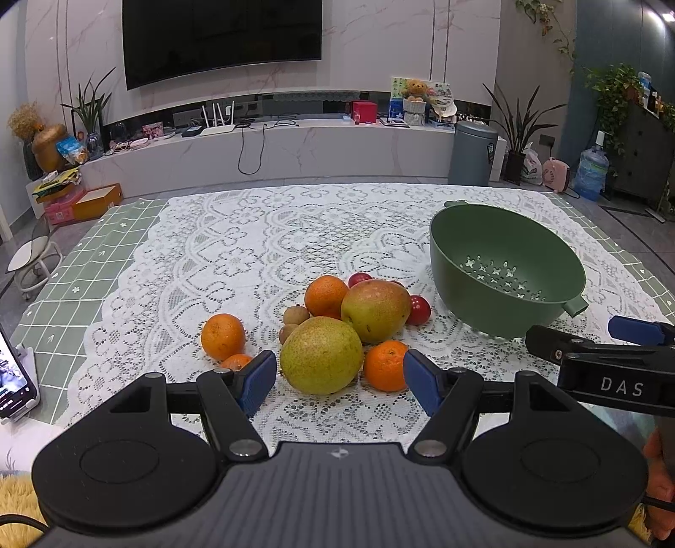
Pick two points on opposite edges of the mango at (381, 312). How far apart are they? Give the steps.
Physical size ≈ 6.0 cm
Edges: (355, 284), (398, 331)
Apparent size = √((398 - 355)² + (331 - 284)²) = 64 px
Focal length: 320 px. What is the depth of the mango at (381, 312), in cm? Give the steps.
Distance from the camera = focal length · physical size / apparent size = 320 · 6.0 / 64 = 30.0 cm
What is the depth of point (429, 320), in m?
0.340
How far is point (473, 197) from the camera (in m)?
0.621
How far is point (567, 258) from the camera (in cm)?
32.3
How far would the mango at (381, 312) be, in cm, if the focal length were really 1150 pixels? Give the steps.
Distance from the camera = focal length · physical size / apparent size = 1150 · 6.0 / 64 = 107.8 cm
